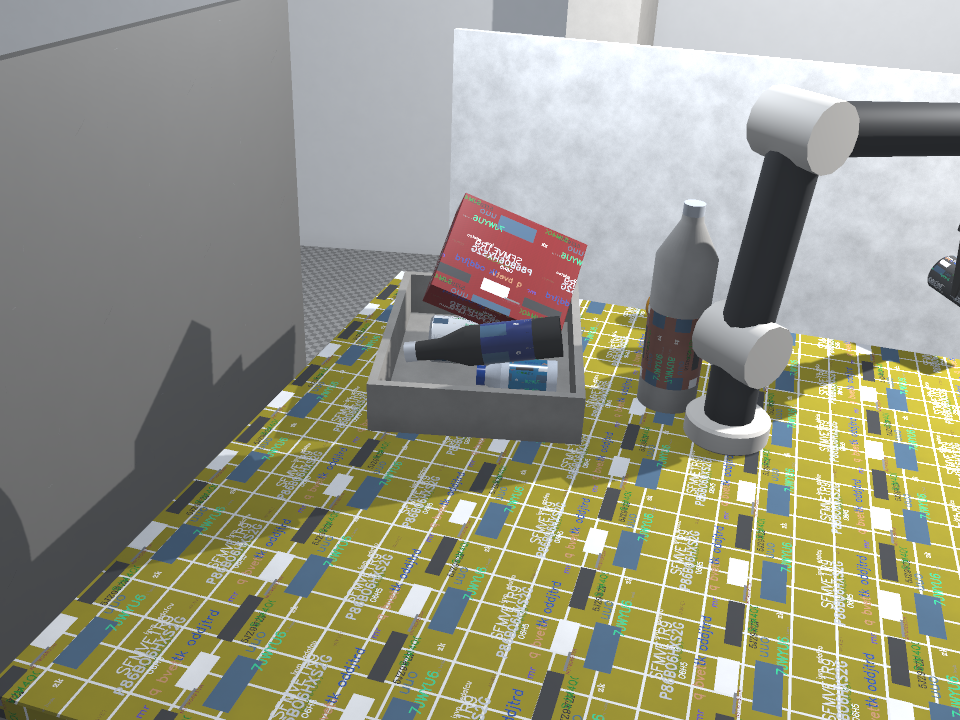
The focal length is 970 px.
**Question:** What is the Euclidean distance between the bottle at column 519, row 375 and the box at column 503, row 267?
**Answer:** 0.6 ft

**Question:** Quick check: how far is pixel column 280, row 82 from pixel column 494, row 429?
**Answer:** 2.6 ft

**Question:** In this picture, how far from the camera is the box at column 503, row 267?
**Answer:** 4.8 ft

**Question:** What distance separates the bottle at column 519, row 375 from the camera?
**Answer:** 4.7 ft

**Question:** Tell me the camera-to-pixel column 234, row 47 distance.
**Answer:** 5.2 ft

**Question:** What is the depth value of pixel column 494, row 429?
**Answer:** 4.4 ft

